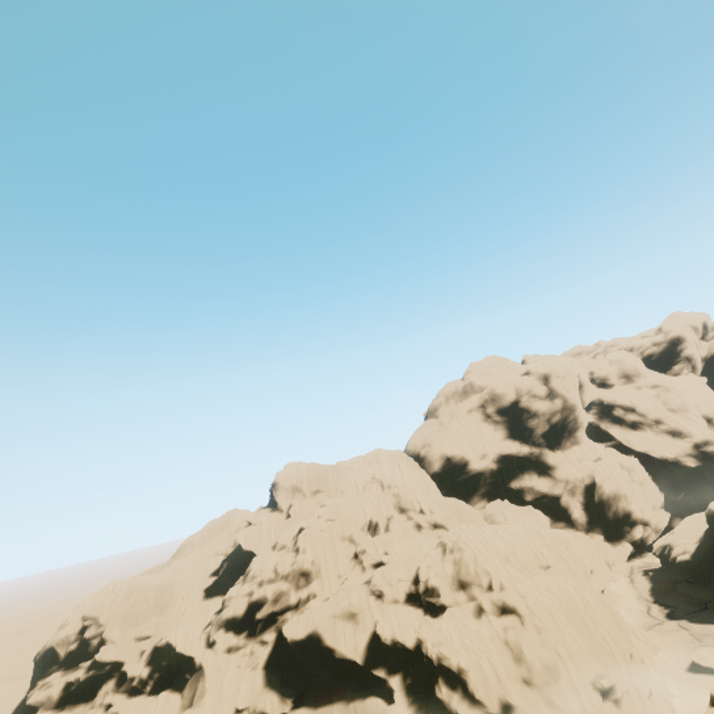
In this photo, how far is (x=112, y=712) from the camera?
49485mm

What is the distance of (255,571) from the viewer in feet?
177

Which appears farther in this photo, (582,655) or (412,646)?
(412,646)

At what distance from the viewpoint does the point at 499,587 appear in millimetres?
37327

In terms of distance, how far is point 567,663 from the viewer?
2947 centimetres

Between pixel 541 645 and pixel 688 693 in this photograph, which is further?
pixel 688 693

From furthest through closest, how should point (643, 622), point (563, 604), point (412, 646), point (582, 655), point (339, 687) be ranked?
point (643, 622), point (339, 687), point (412, 646), point (563, 604), point (582, 655)

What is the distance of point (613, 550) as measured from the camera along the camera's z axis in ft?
226

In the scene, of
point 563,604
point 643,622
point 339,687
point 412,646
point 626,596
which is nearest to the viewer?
point 563,604

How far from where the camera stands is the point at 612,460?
77.5 meters

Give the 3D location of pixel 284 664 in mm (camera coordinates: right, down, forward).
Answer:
(-7930, 34745, 46352)

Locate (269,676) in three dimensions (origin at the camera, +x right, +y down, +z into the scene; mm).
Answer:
(-9223, 34909, 44935)

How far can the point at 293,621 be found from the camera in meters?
48.3

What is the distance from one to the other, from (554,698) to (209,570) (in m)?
52.5

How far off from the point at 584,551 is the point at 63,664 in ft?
235

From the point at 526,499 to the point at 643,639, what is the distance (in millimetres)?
33583

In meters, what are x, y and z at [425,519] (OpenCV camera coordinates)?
(10.28, 24.83, 61.11)

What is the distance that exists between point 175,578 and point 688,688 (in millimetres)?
64000

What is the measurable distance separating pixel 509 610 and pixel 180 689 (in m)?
39.2

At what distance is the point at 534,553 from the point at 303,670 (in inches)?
1170

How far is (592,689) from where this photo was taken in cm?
2919

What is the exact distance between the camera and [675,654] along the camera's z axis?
135ft

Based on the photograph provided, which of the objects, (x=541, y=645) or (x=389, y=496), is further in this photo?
(x=389, y=496)
